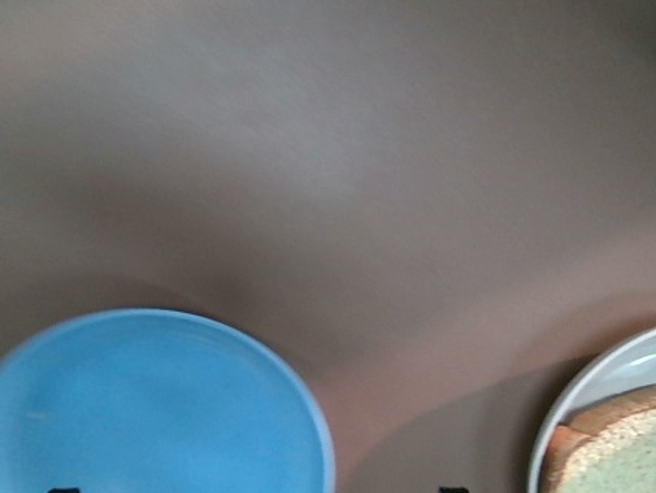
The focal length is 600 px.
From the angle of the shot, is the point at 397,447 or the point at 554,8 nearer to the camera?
the point at 554,8

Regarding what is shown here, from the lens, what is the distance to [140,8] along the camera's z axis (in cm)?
29.5

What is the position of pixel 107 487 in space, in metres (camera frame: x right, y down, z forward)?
(-0.127, 0.139, 0.334)

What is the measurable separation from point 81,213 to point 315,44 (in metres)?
0.150

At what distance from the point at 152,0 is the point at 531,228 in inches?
9.44

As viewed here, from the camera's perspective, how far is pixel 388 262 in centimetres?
34.4

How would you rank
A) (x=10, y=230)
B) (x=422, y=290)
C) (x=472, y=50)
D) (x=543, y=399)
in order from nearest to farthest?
(x=10, y=230), (x=472, y=50), (x=422, y=290), (x=543, y=399)

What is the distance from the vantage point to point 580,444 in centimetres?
35.3

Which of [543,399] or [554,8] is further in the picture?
[543,399]

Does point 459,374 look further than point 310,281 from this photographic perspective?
Yes

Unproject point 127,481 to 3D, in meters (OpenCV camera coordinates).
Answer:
(-0.116, 0.136, 0.335)

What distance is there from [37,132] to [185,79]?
0.079m

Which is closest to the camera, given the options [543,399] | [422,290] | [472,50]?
[472,50]

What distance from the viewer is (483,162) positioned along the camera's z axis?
343 millimetres

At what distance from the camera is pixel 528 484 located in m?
0.363

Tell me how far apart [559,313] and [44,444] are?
1.017 feet

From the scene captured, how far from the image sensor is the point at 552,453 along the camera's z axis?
356mm

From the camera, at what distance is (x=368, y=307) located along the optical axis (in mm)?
347

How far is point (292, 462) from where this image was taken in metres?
0.344

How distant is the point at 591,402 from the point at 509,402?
50mm

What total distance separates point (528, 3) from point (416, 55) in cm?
6.7

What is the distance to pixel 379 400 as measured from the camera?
0.359 meters

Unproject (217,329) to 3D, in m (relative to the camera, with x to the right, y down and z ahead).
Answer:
(-0.058, 0.044, 0.313)
